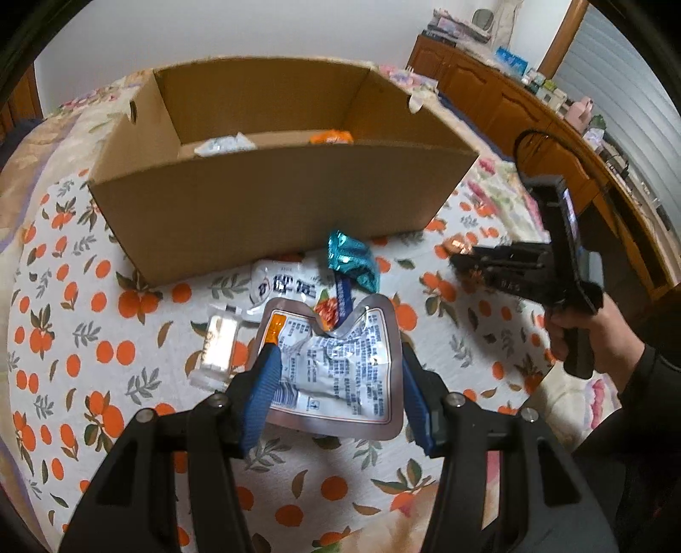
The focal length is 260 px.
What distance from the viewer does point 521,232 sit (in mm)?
420

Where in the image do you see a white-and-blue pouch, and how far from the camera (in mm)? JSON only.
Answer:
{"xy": [285, 285], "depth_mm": 203}

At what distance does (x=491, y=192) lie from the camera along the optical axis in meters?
0.46

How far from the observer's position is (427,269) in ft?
0.91

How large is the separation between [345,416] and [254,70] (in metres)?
0.37

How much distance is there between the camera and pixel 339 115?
0.35 m

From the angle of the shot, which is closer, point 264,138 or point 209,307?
point 209,307

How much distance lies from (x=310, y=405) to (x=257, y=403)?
34mm

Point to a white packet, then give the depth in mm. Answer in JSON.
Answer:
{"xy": [224, 144], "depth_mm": 274}

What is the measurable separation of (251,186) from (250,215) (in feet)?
0.09

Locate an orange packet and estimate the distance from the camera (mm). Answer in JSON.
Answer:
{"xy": [332, 136], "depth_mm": 339}

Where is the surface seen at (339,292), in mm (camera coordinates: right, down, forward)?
(1, 8, 219)

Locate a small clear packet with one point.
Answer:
(219, 345)

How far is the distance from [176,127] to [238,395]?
35.8 cm

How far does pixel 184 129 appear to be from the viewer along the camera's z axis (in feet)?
0.87

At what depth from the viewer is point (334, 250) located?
0.705 ft

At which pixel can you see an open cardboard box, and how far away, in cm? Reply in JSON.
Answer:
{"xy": [272, 199], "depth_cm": 16.5}

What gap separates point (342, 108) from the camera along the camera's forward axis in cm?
34.3

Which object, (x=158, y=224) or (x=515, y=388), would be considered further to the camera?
(x=515, y=388)

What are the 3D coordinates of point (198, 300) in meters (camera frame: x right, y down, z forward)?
(-0.117, 0.015, 0.198)

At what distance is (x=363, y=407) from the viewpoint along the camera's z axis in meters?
0.10

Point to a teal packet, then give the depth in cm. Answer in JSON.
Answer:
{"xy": [350, 259], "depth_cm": 21.6}

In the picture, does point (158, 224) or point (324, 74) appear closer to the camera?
point (158, 224)
